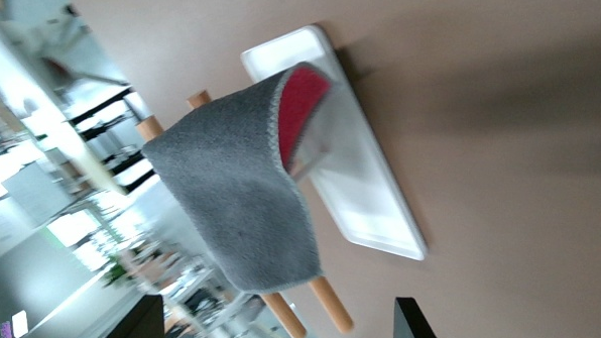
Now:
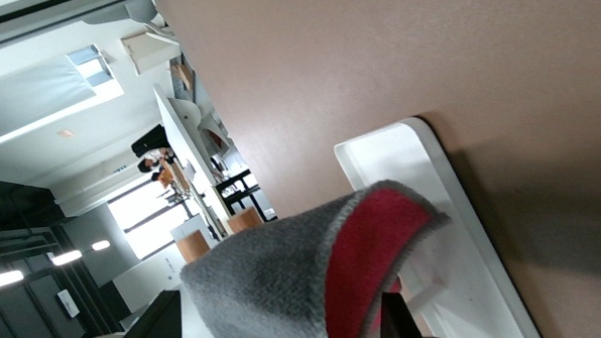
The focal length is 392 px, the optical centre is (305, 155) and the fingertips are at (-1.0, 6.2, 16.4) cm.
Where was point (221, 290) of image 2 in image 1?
[193, 145]
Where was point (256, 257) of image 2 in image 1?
[224, 115]
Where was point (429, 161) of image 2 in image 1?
[321, 57]
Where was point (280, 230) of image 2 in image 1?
[239, 96]
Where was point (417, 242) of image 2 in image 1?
[320, 105]
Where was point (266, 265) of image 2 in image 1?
[233, 119]
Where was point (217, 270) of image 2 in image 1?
[189, 132]
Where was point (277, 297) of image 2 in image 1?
[244, 137]
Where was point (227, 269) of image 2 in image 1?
[198, 129]
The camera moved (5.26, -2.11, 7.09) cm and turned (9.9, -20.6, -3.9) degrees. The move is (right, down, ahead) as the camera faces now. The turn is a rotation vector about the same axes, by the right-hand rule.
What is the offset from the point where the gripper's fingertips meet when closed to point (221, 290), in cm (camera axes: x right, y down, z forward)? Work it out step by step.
In image 1: (193, 145)
Lens distortion: small
Without the rotation = (193, 145) rotated by (-9.9, 20.6, 3.9) degrees = (335, 210)
Disparity in x = 335 − 221 = 114 px
Pixels from centre = 335 − 305 = 30 px
Depth = (focal length × move right − pixels from centre × move ahead) ÷ disparity = (392 × 5.26 − 30 × 7.09) ÷ 114 = (2061.92 − 212.7) ÷ 114 = 1849.22 ÷ 114 = 16.2 cm
Right of the camera = (x − centre x) × depth ÷ focal length = (221 − 305) × 16.2 ÷ 392 = -3.5 cm
Down from the camera = (y − centre y) × depth ÷ focal length = (290 − 155) × 16.2 ÷ 392 = 5.6 cm
From the fingertips = (right, down, depth) − fingertips = (-3.5, 5.6, 16.2) − (-1.0, 6.2, 16.4) = (-2.5, -0.6, -0.2) cm
If I closed now, would that point be between the fingertips? maybe
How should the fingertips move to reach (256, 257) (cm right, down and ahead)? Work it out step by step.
In image 1: (224, 115)
Lens distortion: small
Without the rotation = (224, 115) rotated by (-9.9, 20.6, 3.9) degrees = (367, 183)
Disparity in x = 367 − 256 = 111 px
Pixels from centre = 367 − 305 = 62 px
Depth = (focal length × move right − pixels from centre × move ahead) ÷ disparity = (392 × 5.26 − 62 × 7.09) ÷ 111 = (2061.92 − 439.58) ÷ 111 = 1622.34 ÷ 111 = 14.6 cm
Right of the camera = (x − centre x) × depth ÷ focal length = (256 − 305) × 14.6 ÷ 392 = -1.8 cm
Down from the camera = (y − centre y) × depth ÷ focal length = (257 − 155) × 14.6 ÷ 392 = 3.8 cm
From the fingertips = (right, down, depth) − fingertips = (-1.8, 3.8, 14.6) − (-1.0, 6.2, 16.4) = (-0.8, -2.4, -1.8) cm
If I closed now, would that point be between the fingertips? no
